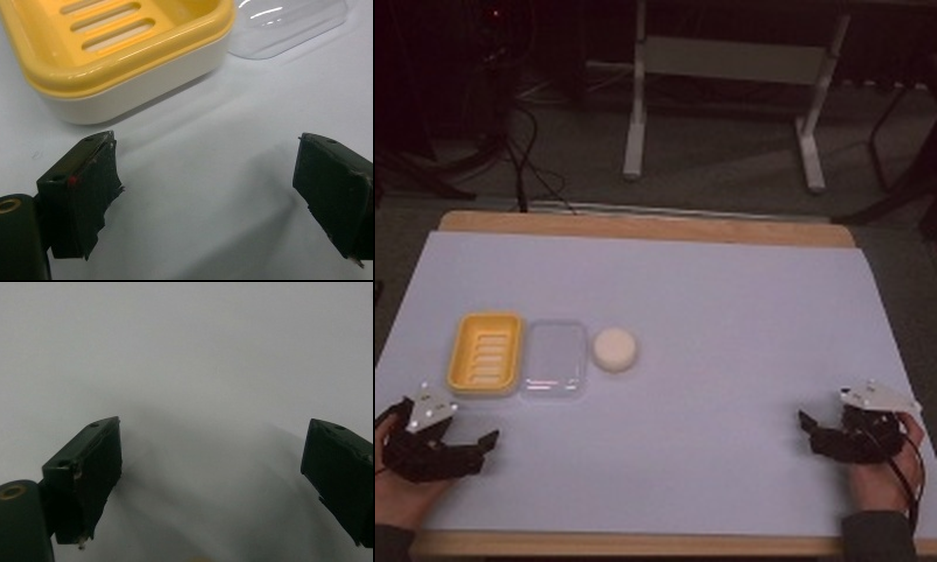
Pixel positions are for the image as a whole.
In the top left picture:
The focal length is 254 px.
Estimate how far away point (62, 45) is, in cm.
13.5
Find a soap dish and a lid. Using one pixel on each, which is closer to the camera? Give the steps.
Soap dish: at (117, 53), depth ≈ 9.3 cm
Lid: at (286, 22), depth ≈ 15.7 cm
Comparison: 9.3 < 15.7
Closer to the camera: soap dish
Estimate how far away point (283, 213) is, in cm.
10.3
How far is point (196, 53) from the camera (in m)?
0.107
